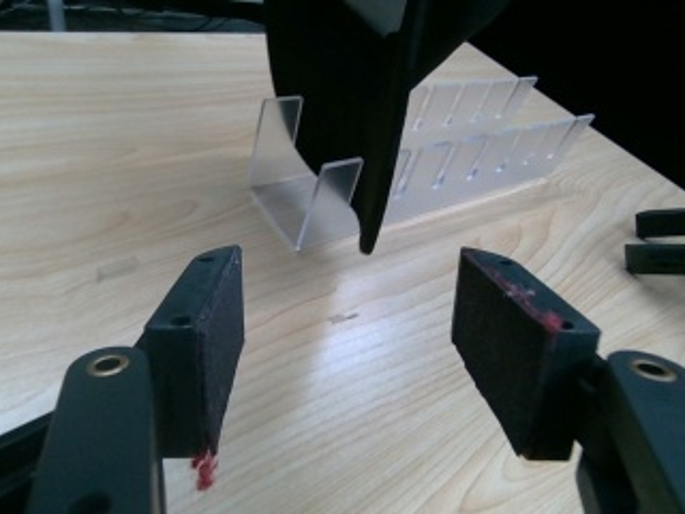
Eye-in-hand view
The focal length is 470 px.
Along the viewing direction, how far away is the point at column 20, row 208? [inches]
=> roughly 9.8 in
Tell me how far into the scene the point at column 305, row 264 sits, measured from the camera. [inches]
=> roughly 11.3 in
Tell me the distance from the viewpoint to the point at column 61, row 135. [inches]
=> roughly 11.8 in
Depth to the point at column 133, row 127, please. [inches]
=> roughly 12.9 in
